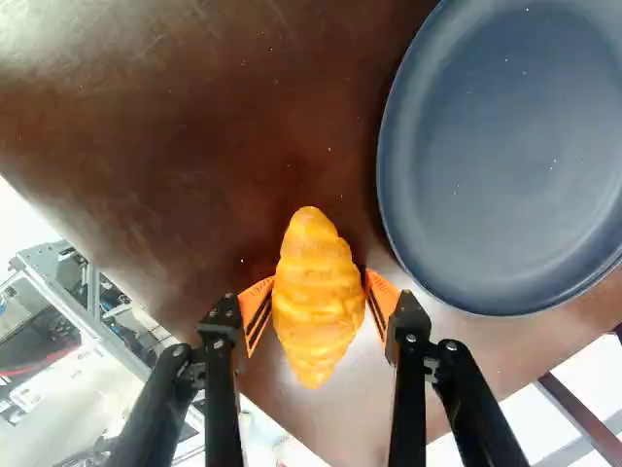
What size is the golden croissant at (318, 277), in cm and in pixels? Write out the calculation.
True size ~ 13.1 cm
Edge pixels: (318, 209), (318, 385)
Apparent size = 385 - 209 = 176 px
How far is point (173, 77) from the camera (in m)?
0.141
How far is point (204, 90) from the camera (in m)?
0.145
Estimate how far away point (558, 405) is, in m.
0.377
